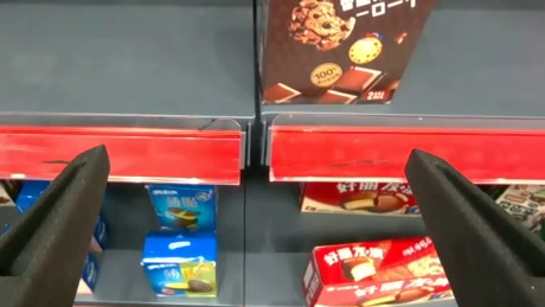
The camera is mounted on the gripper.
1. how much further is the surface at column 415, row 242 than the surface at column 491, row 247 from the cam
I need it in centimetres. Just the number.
44.1
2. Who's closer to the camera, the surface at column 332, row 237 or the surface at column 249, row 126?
surface at column 249, row 126
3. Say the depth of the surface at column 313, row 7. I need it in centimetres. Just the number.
21.0
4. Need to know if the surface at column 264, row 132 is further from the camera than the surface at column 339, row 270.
No
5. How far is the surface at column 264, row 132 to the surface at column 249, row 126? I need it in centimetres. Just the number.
1.1
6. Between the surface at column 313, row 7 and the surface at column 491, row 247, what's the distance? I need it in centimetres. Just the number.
15.8
